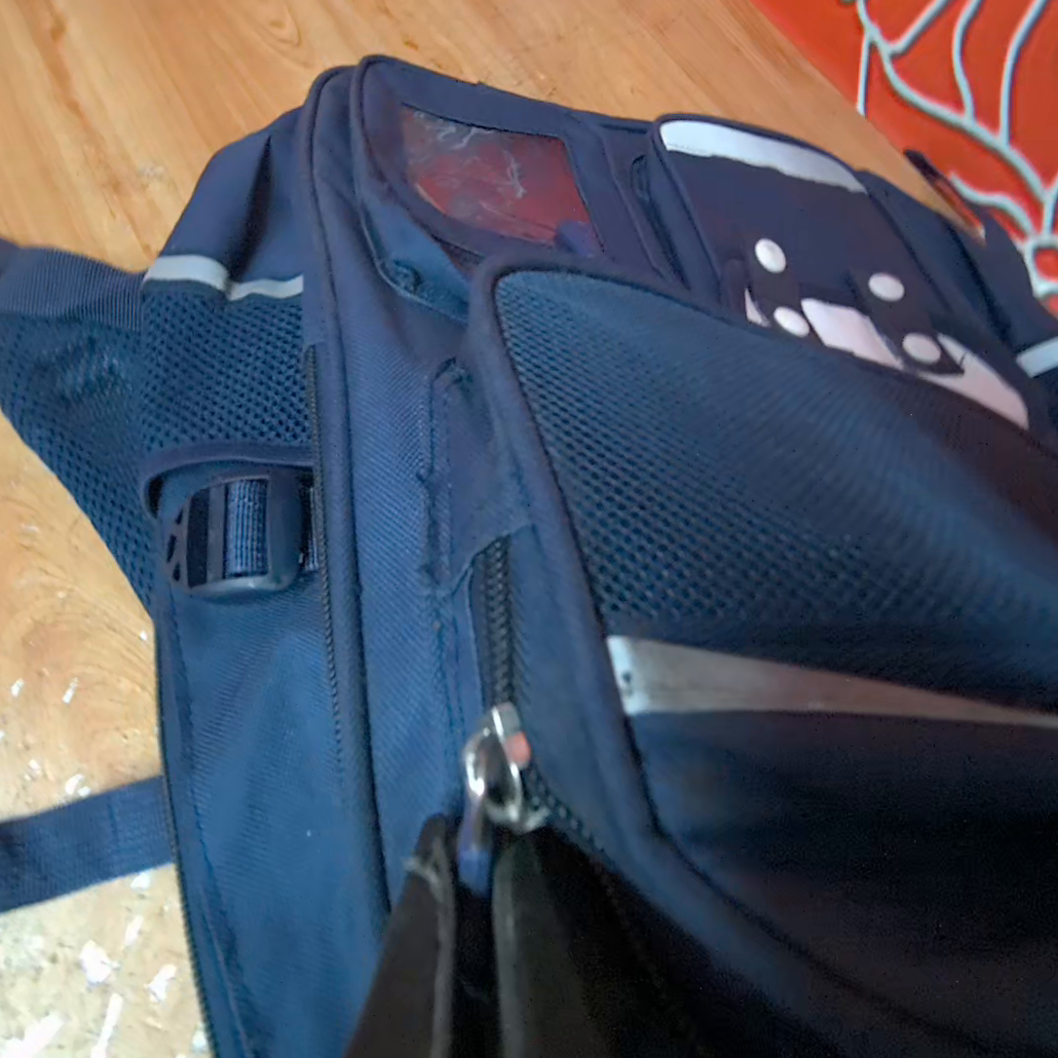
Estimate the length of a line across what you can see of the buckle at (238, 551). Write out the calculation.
True size ≈ 3.5 cm
Edge pixels: (238, 471), (238, 596)
Size in the image = 596 − 471 = 125 px
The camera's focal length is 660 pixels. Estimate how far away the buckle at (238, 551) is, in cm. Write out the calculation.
Depth = focal length × true size ÷ size in the image = 660 × 3.5 ÷ 125 = 18.5 cm
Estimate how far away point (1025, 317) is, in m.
0.360
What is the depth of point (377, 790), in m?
0.120
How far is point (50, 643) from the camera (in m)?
0.228
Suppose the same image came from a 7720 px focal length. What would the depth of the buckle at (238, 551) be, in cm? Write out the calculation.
Depth = focal length × true size ÷ size in the image = 7720 × 3.5 ÷ 125 = 216.2 cm
